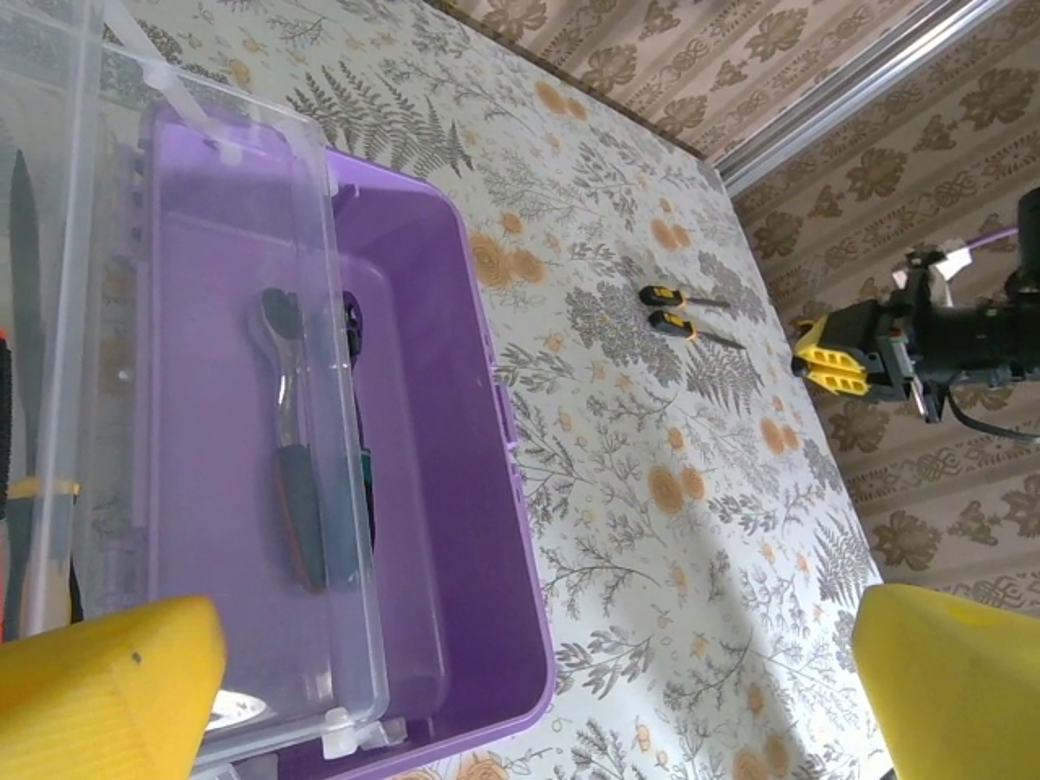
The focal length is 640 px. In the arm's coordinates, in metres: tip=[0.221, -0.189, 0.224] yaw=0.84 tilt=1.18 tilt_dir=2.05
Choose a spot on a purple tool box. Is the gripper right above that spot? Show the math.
Purple tool box: pixel (488, 423)
Where the gripper would land: (247, 708)
Offset right in the image ~ 0.090 m
Offset up in the image ~ 0.132 m
Image right, in the arm's axes = (cos(yaw), sin(yaw)) = (cos(0.84), sin(0.84)) = (0.667, 0.745)
Image up, in the arm's axes = (-sin(yaw), cos(yaw)) = (-0.745, 0.667)
Move = offset right * image right + offset up * image up = 0.090 * (0.667, 0.745) + 0.132 * (-0.745, 0.667) = (-0.038, 0.155) m
Goal = tip + move = (0.221, -0.189) + (-0.038, 0.155) = (0.183, -0.034) m
Distance to move = sqrt((-0.038)**2 + 0.155**2) = 0.160 m
Lined up (within 0.02 m)? 0.160 >= 0.02, so no
